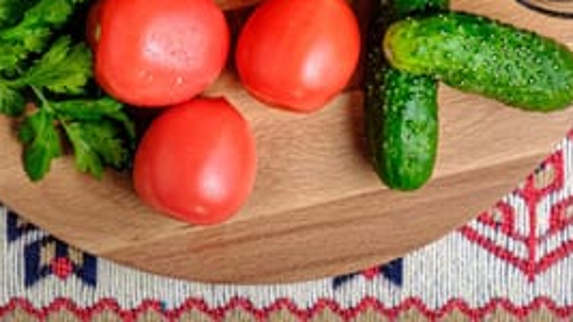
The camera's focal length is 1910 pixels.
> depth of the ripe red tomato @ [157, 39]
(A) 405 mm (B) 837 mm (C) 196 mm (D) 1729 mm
B
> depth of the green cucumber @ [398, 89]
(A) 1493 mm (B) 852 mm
B
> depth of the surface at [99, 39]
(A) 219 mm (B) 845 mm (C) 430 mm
B
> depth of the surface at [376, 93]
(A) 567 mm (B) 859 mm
B
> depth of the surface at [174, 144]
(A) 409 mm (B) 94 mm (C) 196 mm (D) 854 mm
D
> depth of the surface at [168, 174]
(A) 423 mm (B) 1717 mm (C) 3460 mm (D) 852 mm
D
